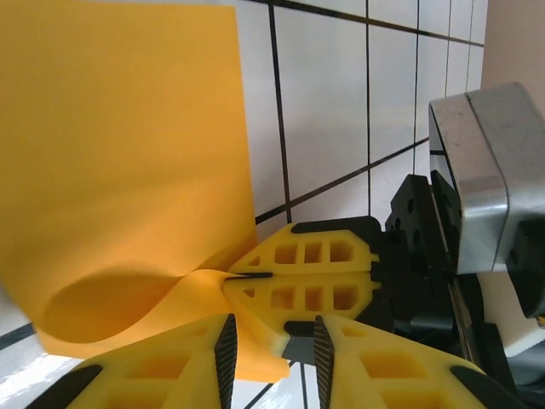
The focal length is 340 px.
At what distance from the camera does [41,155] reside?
9.4cm

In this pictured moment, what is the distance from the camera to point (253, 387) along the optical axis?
18.3cm

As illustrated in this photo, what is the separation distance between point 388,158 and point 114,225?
0.231 meters

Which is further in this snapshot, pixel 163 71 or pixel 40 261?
pixel 163 71

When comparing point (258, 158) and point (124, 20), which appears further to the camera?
point (258, 158)

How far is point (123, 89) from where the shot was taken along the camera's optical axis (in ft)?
0.358

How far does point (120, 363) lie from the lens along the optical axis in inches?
2.51

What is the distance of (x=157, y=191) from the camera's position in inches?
4.87

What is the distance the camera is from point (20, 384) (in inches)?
3.86

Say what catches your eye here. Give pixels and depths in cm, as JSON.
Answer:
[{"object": "paper", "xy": [128, 153], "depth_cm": 11.3}]

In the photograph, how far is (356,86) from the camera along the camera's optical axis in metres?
0.224

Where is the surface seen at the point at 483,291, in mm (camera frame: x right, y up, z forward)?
(82, -33, 129)

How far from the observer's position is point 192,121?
0.131 metres

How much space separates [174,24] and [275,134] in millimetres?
68

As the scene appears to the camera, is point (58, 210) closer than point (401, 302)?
Yes

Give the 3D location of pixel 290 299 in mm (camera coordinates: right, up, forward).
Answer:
(8, -38, 138)

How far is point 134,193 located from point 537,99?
661 millimetres

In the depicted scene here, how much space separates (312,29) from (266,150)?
73 mm
